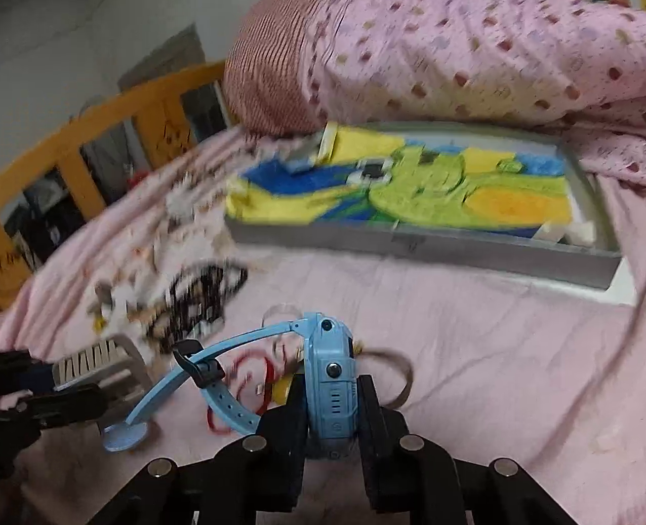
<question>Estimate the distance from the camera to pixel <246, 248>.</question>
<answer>30.0 centimetres</answer>
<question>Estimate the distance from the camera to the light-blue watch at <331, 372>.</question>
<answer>10.2 centimetres</answer>
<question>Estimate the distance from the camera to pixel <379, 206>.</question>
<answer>30.2 centimetres</answer>
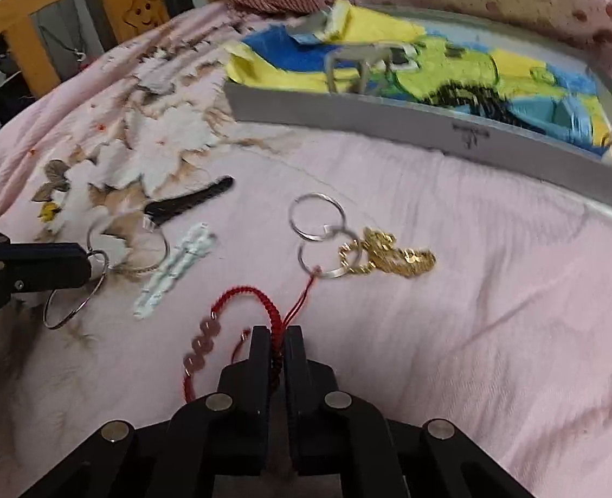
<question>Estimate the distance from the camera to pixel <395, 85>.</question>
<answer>25.7 centimetres</answer>
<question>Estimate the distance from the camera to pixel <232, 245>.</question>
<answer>16.6 centimetres</answer>
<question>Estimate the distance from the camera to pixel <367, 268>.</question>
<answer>14.9 centimetres</answer>
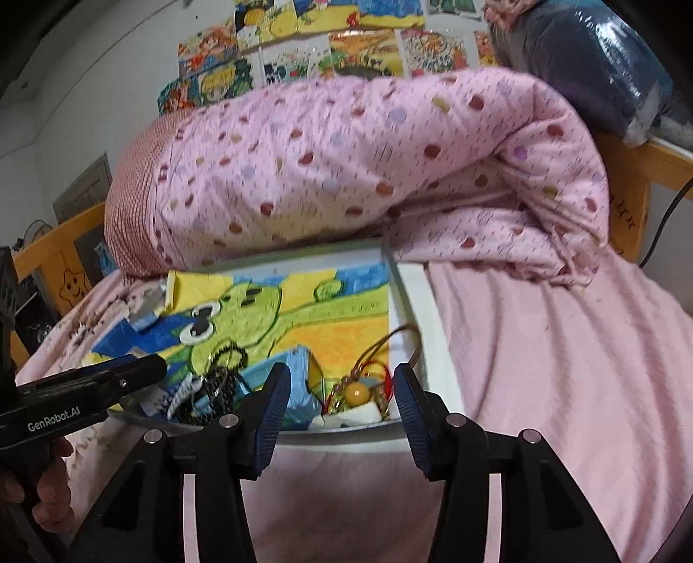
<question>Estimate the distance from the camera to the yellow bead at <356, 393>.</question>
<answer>17.5 centimetres</answer>
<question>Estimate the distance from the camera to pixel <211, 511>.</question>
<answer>4.0 centimetres</answer>
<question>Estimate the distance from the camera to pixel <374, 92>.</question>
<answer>24.8 centimetres</answer>
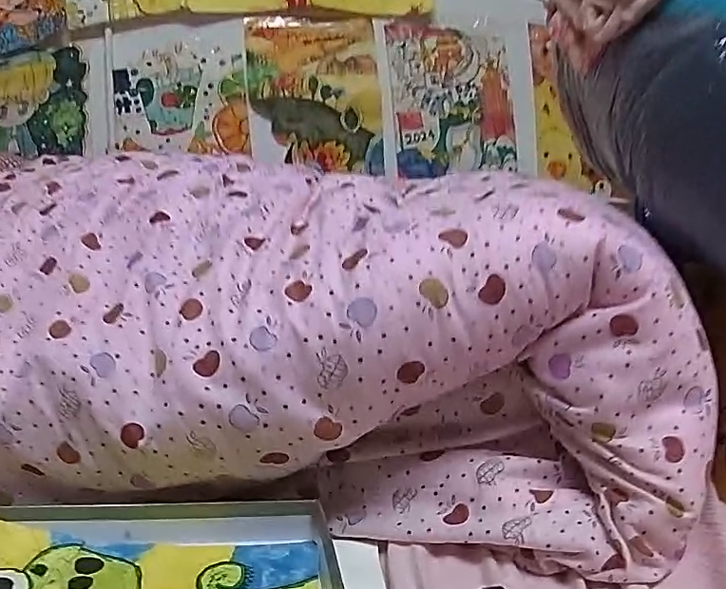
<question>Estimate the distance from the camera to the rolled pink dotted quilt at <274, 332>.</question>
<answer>38.2 centimetres</answer>
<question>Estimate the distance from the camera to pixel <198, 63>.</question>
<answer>107.5 centimetres</answer>
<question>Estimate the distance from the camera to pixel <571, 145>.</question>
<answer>120.7 centimetres</answer>
